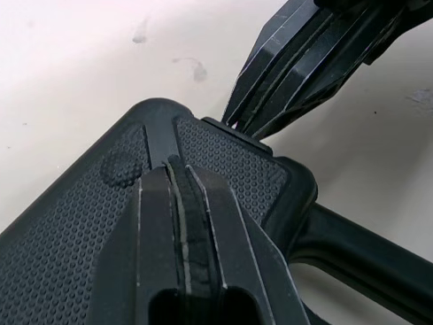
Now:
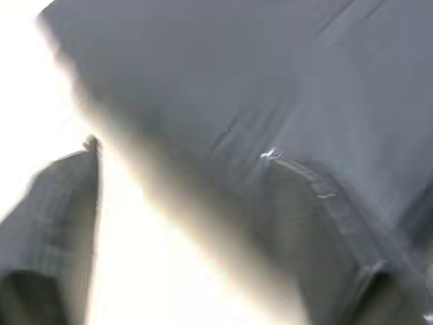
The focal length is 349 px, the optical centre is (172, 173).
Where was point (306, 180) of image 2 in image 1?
moved
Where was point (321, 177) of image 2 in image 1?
moved
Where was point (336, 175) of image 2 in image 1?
moved
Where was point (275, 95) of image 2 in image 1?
out of view
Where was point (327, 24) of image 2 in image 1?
out of view
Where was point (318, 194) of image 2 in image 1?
moved
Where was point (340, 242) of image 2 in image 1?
on the gripper
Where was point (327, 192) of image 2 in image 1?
moved
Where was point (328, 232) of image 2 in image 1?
on the gripper
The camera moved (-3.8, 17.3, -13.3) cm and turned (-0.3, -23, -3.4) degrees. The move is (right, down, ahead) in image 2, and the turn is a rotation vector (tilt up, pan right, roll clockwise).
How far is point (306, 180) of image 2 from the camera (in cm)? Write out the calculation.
Same point in image 1: it moved, so can't triangulate
Estimated depth ≈ 7.5 cm
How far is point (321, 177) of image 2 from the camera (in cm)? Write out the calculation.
Same point in image 1: it moved, so can't triangulate
Estimated depth ≈ 7.5 cm
